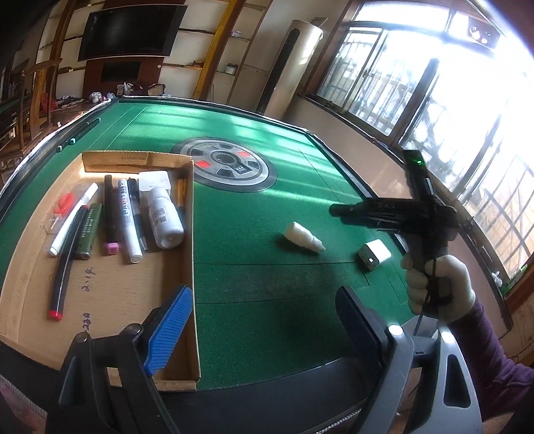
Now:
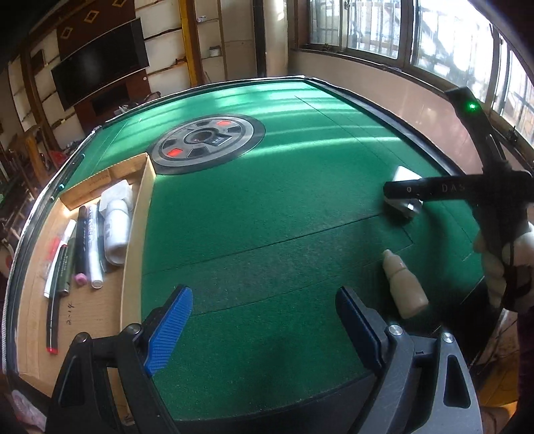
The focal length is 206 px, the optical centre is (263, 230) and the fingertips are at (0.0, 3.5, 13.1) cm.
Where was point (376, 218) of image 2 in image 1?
[349, 264]
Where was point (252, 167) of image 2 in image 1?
[269, 203]
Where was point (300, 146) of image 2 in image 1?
[302, 198]
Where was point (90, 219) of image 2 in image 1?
[125, 193]
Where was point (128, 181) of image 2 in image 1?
[167, 173]
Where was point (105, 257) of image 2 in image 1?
[152, 237]
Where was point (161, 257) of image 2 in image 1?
[202, 253]
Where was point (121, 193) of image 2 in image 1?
[164, 183]
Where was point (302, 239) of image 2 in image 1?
[303, 266]
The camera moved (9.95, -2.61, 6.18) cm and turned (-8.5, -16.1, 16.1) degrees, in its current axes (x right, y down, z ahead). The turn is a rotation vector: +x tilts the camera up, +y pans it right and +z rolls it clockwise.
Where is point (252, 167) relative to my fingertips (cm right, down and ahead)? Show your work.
Same point in image 1: (269, 203)
Lens distortion: small
With the camera's turn undone = (269, 203) rotated by (8.5, 16.1, -16.1) degrees = (316, 160)
Parallax in x = 316 - 252 = 64 px
Pixels from centre = 316 - 263 = 53 px
Depth = (focal length × move right - pixels from centre × move ahead) / parallax = (206 × 9.95 - 53 × 6.18) / 64 = (2049.7 - 327.54) / 64 = 1722.16 / 64 = 26.9 cm
Right of the camera ≈ -1.5 cm
Down from the camera ≈ -8.6 cm
From the fingertips = (right, down, depth) - fingertips = (-1.5, -8.6, 26.9) - (0.0, 3.5, 13.1) = (-1.5, -12.1, 13.8) cm
Is that point where the fingertips would close? no
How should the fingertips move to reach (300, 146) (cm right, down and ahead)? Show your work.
Same point in image 1: (302, 198)
Lens distortion: small
With the camera's turn undone = (302, 198) rotated by (8.5, 16.1, -16.1) degrees = (352, 141)
Parallax in x = 352 - 300 = 52 px
Pixels from centre = 352 - 263 = 89 px
Depth = (focal length × move right - pixels from centre × move ahead) / parallax = (206 × 9.95 - 89 × 6.18) / 52 = (2049.7 - 550.02) / 52 = 1499.68 / 52 = 28.8 cm
Right of the camera ≈ 5.5 cm
Down from the camera ≈ -12.6 cm
From the fingertips = (right, down, depth) - fingertips = (5.5, -12.6, 28.8) - (0.0, 3.5, 13.1) = (5.5, -16.1, 15.7) cm
Is that point where the fingertips would close? no
